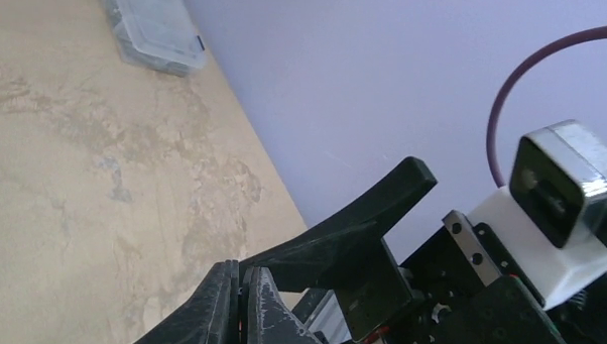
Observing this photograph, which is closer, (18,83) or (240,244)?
(18,83)

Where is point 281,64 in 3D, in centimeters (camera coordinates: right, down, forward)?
(-4.1, -19.3, 79.3)

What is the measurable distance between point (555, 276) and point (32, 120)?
1.466 feet

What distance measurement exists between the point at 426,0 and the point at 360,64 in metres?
0.13

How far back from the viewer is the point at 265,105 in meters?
0.82

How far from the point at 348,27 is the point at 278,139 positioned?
22.9 centimetres

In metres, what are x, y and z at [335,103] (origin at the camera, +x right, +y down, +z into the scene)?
(0.052, -0.118, 0.768)

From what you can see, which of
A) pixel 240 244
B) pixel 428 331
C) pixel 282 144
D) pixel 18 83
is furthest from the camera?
pixel 282 144

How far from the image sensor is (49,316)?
0.34 metres

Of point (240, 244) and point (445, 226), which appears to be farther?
point (240, 244)

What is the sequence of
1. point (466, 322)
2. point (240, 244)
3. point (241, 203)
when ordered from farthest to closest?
point (241, 203), point (240, 244), point (466, 322)

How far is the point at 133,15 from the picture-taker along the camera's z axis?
0.57 meters

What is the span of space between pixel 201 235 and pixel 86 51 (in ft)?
0.87

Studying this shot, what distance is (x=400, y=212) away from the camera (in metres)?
0.24

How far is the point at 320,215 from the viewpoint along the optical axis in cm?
81.7

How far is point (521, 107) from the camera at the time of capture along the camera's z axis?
663 mm

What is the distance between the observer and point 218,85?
74.9 centimetres

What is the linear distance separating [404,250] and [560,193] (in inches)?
23.64

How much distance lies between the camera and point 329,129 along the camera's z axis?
78.2 centimetres

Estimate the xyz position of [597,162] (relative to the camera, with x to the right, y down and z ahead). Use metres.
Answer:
(0.115, -0.003, 0.180)

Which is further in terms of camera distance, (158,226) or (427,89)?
(427,89)

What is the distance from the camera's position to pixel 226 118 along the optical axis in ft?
2.38

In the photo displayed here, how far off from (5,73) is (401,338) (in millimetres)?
433
